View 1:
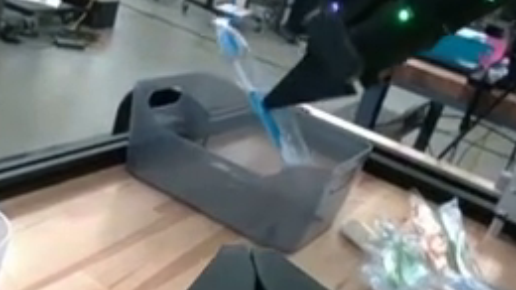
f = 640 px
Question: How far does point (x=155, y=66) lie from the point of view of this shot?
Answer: 4.37 meters

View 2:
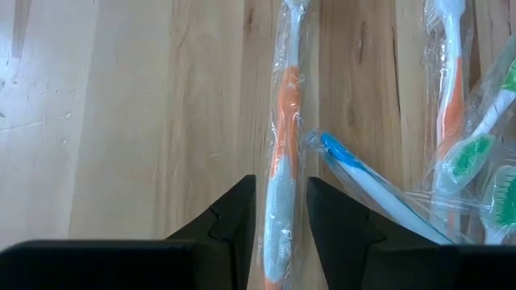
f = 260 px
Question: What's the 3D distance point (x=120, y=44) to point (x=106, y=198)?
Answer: 0.09 meters

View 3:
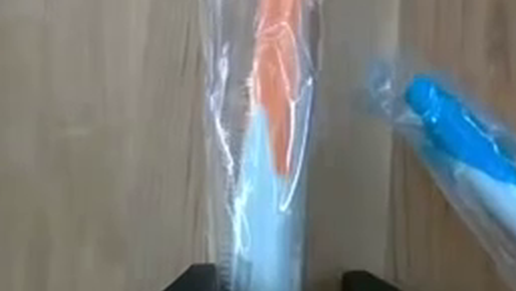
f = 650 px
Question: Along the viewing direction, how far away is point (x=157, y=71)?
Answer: 0.11 meters

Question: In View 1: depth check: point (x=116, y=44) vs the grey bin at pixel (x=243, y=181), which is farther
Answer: Point (x=116, y=44)

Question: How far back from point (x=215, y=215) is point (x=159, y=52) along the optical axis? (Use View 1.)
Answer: 4.17 meters

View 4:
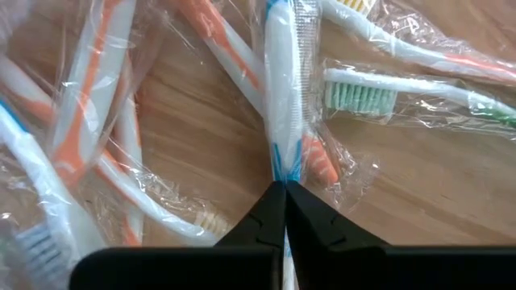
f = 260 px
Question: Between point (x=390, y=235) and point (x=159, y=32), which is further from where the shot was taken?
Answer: Point (x=390, y=235)

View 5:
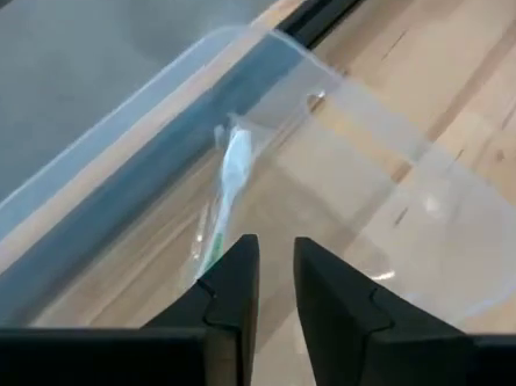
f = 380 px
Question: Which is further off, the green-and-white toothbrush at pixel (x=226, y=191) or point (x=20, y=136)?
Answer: Point (x=20, y=136)

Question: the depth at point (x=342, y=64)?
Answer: 0.24 meters

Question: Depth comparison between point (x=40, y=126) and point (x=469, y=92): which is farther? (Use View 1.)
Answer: Point (x=40, y=126)

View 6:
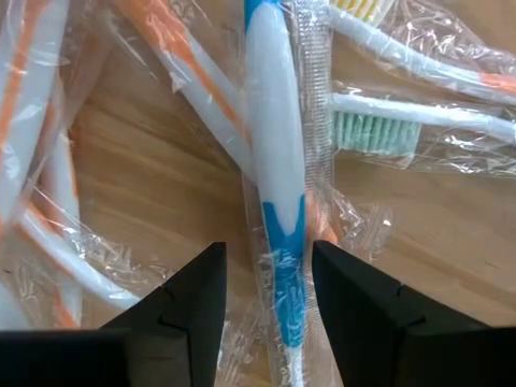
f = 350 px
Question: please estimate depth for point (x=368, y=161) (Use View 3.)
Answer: 0.10 meters

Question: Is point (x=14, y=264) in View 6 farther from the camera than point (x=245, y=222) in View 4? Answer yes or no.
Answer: Yes

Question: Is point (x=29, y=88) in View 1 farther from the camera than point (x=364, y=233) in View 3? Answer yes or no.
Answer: Yes

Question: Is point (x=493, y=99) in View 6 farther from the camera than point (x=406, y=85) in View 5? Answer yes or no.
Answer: No

